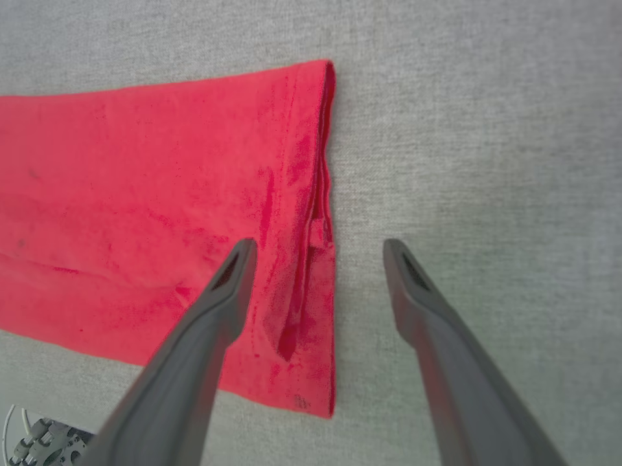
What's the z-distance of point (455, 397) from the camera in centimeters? Roughly 6.2 centimetres from the viewpoint.
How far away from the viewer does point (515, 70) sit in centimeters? 11.4 centimetres.
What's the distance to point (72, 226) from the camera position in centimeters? Approximately 16.8 centimetres.
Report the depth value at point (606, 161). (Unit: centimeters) Its depth is about 10.6 centimetres.
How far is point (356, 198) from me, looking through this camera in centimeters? Looks like 13.1 centimetres.
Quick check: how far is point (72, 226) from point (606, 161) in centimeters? Around 24.1 centimetres.
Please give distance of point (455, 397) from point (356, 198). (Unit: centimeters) About 8.4 centimetres.
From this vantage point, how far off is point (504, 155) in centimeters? It's 11.5 centimetres away.
